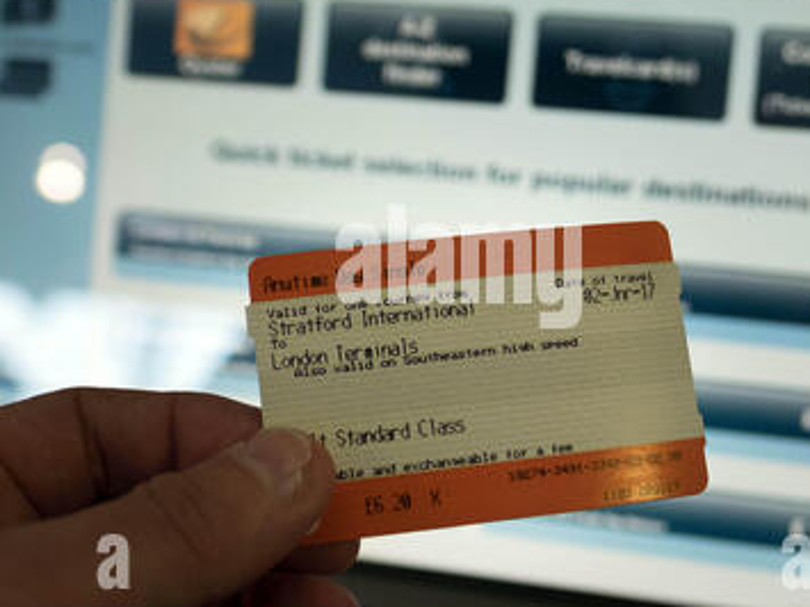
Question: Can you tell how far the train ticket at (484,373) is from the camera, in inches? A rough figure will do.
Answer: 9 in

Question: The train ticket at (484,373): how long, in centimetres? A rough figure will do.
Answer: 8 cm

